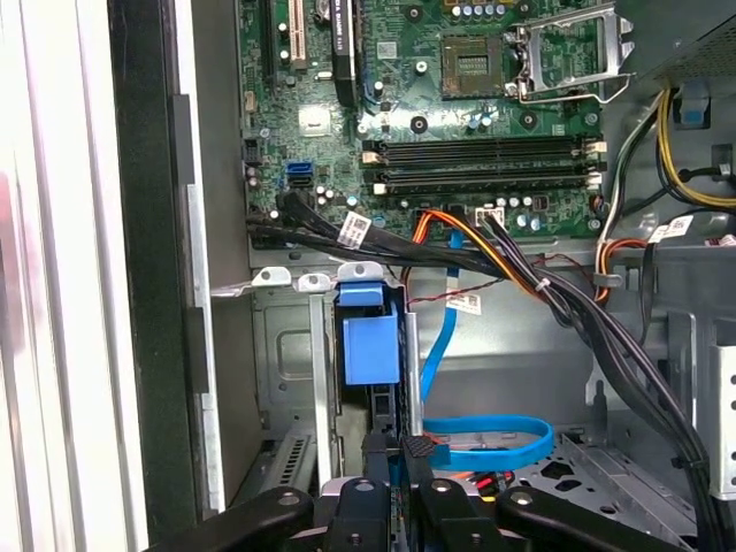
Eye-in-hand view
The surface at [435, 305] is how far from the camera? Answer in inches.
13.3 in.
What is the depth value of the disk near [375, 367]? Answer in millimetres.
Roughly 178 mm from the viewpoint.
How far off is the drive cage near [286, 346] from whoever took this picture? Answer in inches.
I'd say 13.1 in.
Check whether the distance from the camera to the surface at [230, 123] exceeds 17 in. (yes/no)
No
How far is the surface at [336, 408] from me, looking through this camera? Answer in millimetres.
It's about 184 mm away.
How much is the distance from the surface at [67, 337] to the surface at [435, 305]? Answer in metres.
It comes to 0.275 m.
